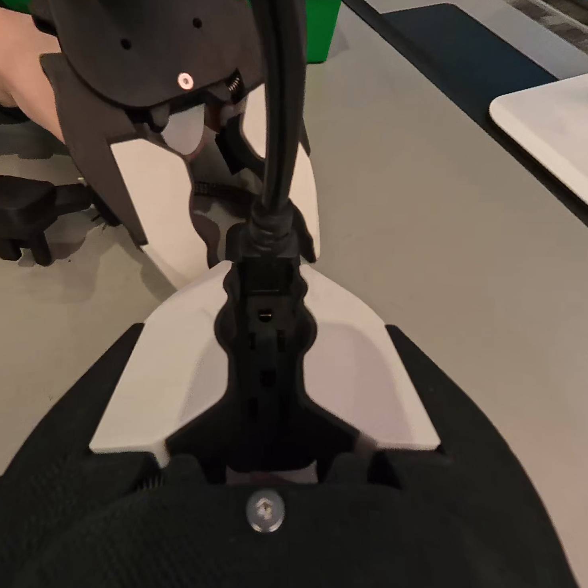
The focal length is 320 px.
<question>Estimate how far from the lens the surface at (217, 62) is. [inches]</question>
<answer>around 5.1 in</answer>
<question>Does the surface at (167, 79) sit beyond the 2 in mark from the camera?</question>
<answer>yes</answer>
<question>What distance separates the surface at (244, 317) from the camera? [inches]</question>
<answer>around 5.4 in</answer>
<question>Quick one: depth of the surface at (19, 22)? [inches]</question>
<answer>around 5.4 in</answer>
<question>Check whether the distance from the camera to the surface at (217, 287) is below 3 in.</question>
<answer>no</answer>
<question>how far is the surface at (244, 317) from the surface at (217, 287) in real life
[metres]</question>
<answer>around 0.031 m</answer>
